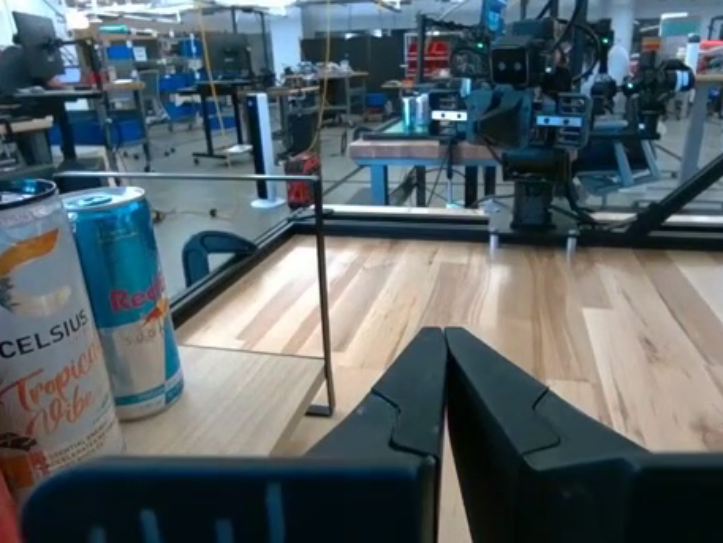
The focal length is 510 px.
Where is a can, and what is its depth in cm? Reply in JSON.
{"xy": [108, 209], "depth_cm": 27.7}
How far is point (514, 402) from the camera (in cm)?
7.0
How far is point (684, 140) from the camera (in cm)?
394.4
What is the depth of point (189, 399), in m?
0.336
